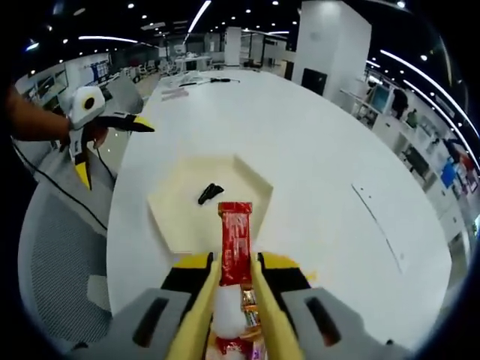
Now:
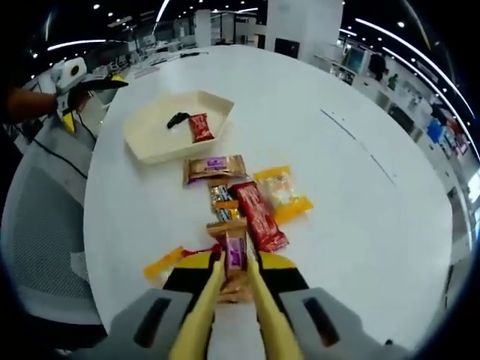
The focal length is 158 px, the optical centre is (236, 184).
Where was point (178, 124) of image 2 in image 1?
[209, 199]
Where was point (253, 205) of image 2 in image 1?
hidden
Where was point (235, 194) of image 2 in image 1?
hidden
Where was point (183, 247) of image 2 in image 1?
[216, 332]
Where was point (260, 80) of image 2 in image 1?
[295, 136]
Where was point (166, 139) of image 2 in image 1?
[197, 220]
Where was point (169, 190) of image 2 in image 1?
hidden
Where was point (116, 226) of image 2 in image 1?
hidden
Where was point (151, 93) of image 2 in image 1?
[178, 132]
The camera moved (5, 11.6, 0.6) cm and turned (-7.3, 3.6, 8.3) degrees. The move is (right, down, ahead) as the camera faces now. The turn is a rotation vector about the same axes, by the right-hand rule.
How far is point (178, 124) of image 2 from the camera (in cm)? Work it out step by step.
Match in image 1: (209, 199)
Lens distortion: too large to triangulate
Estimated depth ≈ 27.6 cm
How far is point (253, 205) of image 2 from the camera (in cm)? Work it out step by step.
Match in image 1: hidden, so can't triangulate
Estimated depth ≈ 17.6 cm
